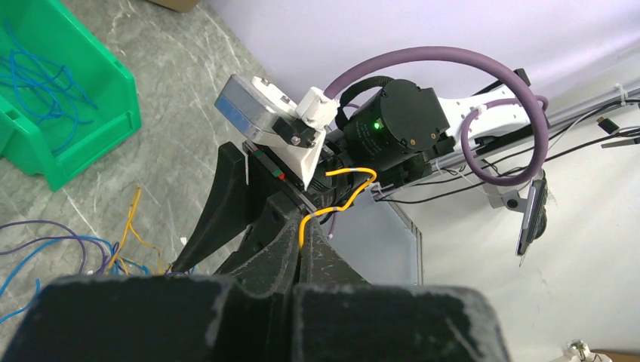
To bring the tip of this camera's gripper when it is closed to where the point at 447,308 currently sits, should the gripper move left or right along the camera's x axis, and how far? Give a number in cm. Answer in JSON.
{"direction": "right", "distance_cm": 1.9}

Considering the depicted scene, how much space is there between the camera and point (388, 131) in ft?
0.73

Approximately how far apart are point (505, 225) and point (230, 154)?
105.0cm

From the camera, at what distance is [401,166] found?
317mm

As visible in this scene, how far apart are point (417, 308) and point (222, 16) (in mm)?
769

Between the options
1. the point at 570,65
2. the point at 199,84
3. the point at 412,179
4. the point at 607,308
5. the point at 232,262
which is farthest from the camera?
the point at 607,308

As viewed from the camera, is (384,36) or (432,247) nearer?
(384,36)

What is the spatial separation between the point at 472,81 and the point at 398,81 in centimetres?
51.8

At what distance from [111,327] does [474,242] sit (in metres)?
1.21

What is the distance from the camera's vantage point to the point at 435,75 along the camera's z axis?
0.67m

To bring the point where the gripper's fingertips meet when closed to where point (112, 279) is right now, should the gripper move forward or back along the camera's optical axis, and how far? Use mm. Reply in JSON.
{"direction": "back", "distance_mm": 115}

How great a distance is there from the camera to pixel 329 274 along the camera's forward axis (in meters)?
0.08

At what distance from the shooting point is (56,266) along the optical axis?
293mm

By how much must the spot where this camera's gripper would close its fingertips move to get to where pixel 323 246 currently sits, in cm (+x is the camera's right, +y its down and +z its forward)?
(0.7, 0.3, -4.7)

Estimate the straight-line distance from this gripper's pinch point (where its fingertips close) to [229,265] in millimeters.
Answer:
123

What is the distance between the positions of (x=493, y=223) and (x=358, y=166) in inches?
37.33

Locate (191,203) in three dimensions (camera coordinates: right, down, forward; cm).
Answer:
(-16.9, 2.7, 43.0)

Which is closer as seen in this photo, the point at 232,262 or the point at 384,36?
the point at 232,262

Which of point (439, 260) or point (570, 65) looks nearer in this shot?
point (570, 65)

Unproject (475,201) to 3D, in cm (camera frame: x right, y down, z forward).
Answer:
(48.5, 5.8, 100.9)

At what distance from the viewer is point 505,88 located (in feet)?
1.39

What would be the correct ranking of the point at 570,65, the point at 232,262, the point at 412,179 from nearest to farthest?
1. the point at 232,262
2. the point at 412,179
3. the point at 570,65

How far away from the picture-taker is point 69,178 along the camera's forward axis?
11.82 inches

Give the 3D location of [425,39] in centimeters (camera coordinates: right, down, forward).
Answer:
(20.7, -28.0, 63.2)

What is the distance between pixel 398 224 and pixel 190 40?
703 millimetres

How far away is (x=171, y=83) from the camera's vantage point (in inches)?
18.75

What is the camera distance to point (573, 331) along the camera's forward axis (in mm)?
1216
